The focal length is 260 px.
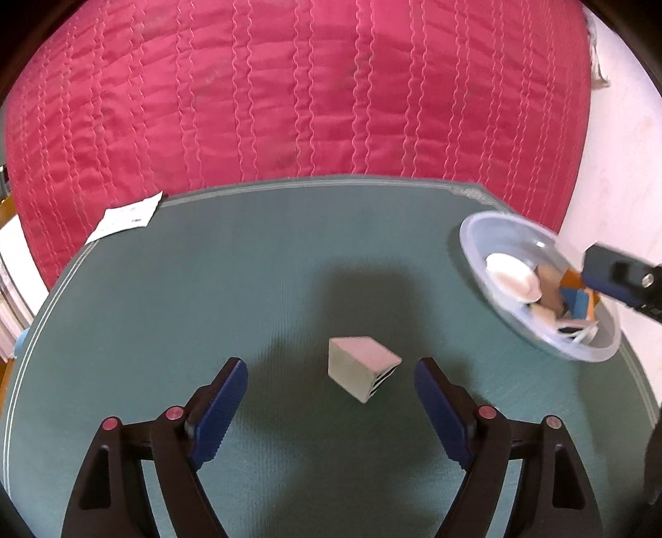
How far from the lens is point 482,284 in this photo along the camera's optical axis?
0.187 metres

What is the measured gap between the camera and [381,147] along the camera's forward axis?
0.408 m

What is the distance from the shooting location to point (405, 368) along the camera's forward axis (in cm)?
15.7

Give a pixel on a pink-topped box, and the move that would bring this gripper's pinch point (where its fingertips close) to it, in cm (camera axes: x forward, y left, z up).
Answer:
(362,373), offset (-1.3, -1.4, -0.5)

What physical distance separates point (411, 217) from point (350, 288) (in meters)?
0.160

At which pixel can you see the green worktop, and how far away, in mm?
[248, 269], 227 mm

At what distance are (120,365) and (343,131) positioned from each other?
0.449 meters

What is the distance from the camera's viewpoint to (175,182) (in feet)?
1.199

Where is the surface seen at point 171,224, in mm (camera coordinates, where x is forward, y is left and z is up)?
(297, 226, 93)

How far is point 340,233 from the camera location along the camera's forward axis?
274 millimetres

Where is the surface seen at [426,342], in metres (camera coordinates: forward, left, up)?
(0.172, -0.067, -0.037)

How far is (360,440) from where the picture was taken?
12.2 cm

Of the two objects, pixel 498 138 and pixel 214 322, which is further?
pixel 498 138

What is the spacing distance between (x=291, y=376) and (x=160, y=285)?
0.541 feet

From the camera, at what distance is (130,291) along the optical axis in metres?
0.201

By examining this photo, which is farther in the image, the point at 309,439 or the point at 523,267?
the point at 523,267

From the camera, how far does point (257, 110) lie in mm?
328

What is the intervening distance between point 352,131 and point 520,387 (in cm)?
43.6

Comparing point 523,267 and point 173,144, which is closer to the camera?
point 523,267
